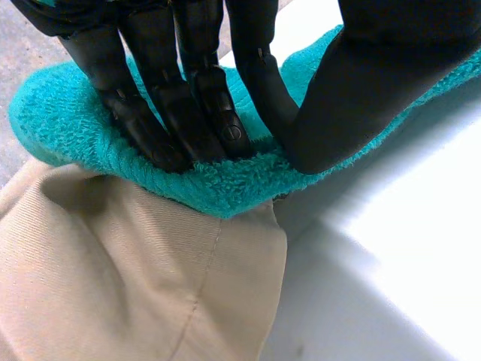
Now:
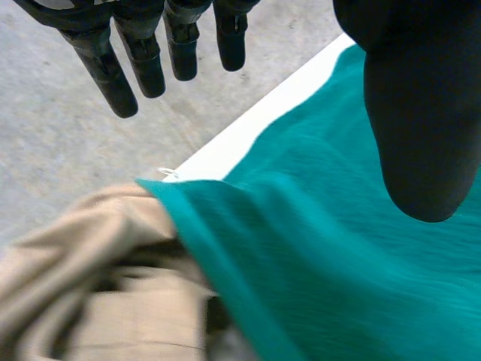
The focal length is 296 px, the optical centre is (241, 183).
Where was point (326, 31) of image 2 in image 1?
out of view
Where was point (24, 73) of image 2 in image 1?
out of view
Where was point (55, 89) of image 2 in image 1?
out of view
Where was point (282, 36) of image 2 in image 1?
out of view
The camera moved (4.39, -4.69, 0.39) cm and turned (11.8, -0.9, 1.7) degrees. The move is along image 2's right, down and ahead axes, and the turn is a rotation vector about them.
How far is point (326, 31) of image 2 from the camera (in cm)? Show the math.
Match in image 1: out of view, so can't triangulate
Estimated depth ≈ 84.3 cm
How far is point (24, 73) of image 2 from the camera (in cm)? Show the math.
Match in image 1: out of view, so can't triangulate
Estimated depth ≈ 53.5 cm
